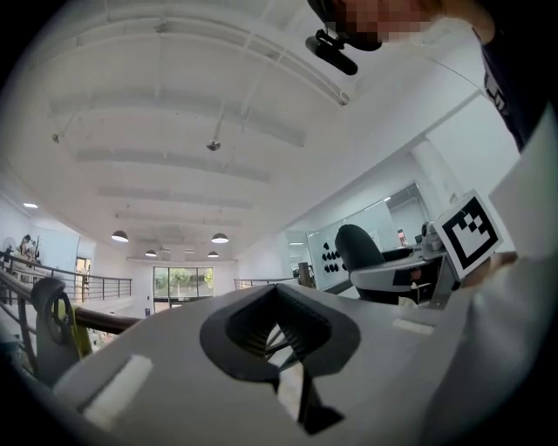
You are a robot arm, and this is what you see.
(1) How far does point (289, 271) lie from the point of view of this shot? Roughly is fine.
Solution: 141 inches.
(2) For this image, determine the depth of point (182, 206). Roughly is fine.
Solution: 155 inches.
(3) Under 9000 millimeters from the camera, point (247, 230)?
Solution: Yes.
